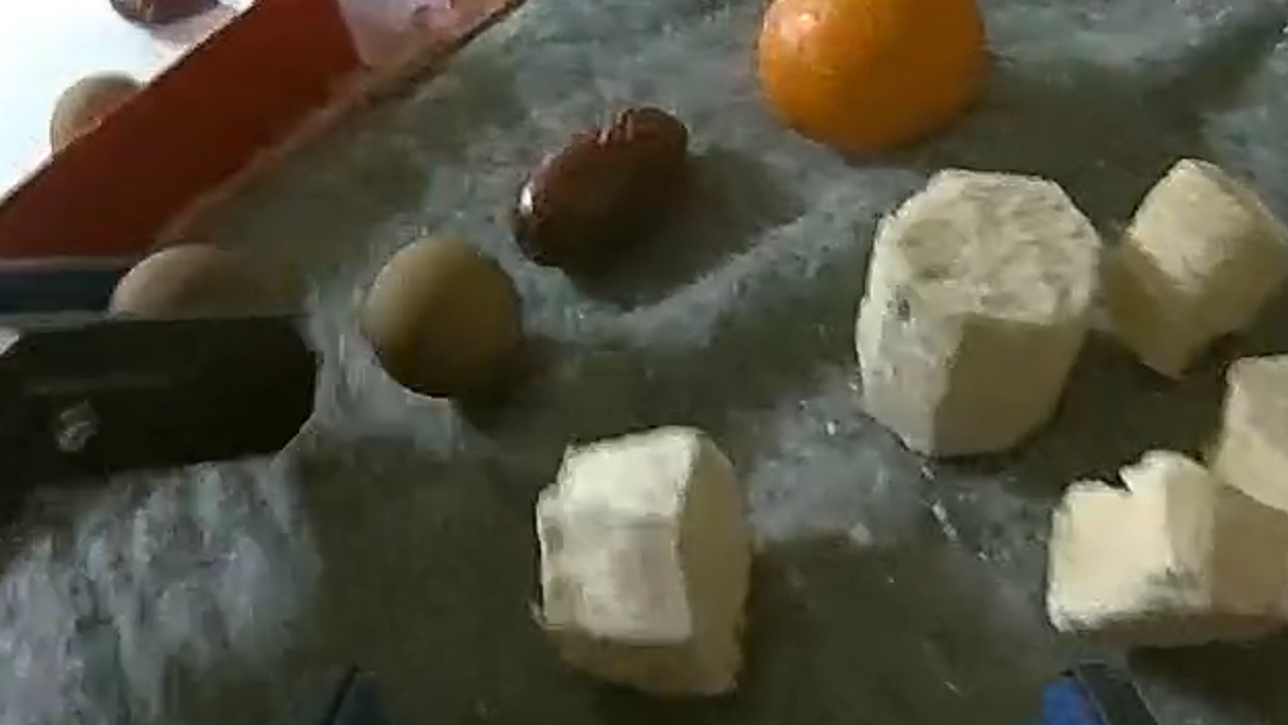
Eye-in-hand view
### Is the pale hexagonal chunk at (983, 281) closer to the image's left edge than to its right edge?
no

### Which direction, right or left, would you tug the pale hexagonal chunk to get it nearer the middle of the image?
left

